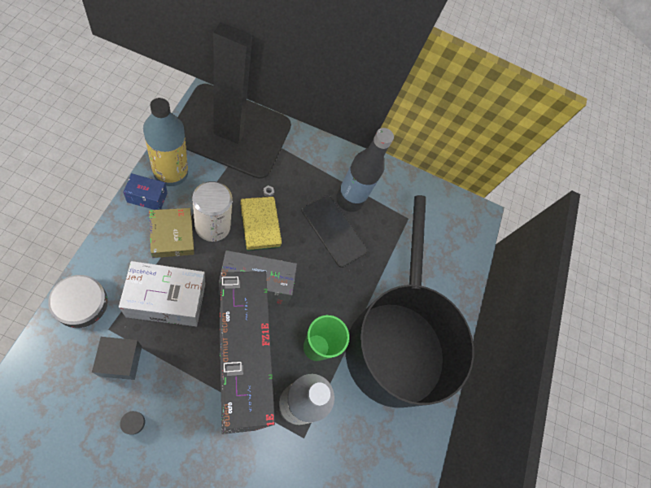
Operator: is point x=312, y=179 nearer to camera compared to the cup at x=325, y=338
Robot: no
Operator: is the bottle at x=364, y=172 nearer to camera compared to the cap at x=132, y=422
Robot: no
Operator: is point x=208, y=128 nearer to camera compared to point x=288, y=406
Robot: no
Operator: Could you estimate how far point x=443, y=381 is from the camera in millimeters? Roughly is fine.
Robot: ~864 mm
